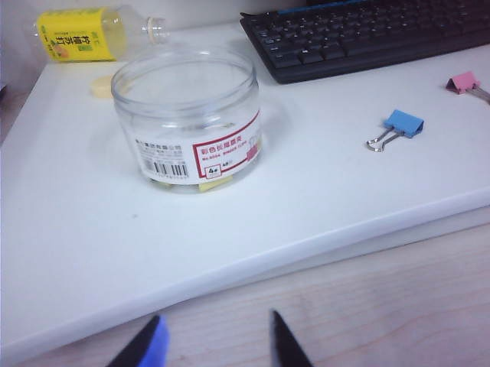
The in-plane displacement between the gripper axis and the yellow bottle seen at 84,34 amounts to 19 centimeters left and 3 centimeters up.
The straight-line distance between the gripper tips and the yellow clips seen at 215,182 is 15 centimeters.
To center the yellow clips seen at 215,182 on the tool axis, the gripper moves 2 centimeters left and 4 centimeters down.
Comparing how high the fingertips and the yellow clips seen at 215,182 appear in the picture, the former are lower.
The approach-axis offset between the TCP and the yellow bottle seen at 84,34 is 38 centimeters.
